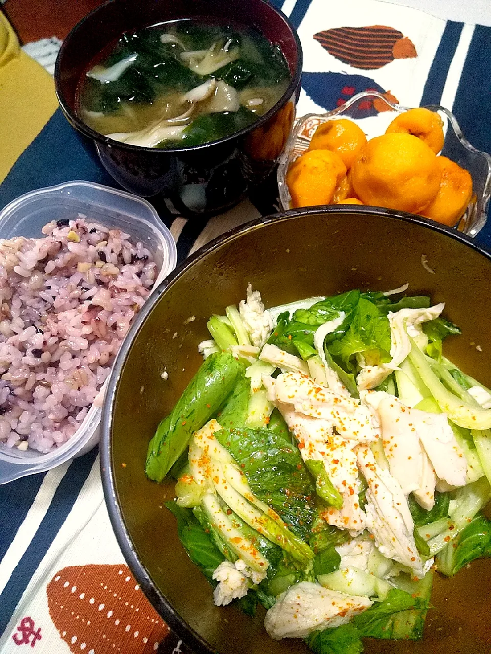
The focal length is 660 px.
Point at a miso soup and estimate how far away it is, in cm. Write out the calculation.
Pixel: (181, 84)
Endpoints: (77, 102), (287, 67)
Size in the image = √((287 - 77)² + (102 - 67)²) = 213 px
Real size ≈ 10.2 cm
Distance from the camera = focal length × real size / size in the image = 660 × 10.2 / 213 = 31.6 cm
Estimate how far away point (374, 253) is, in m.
0.260
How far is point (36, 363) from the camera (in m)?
0.292
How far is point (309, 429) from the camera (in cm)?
24.1
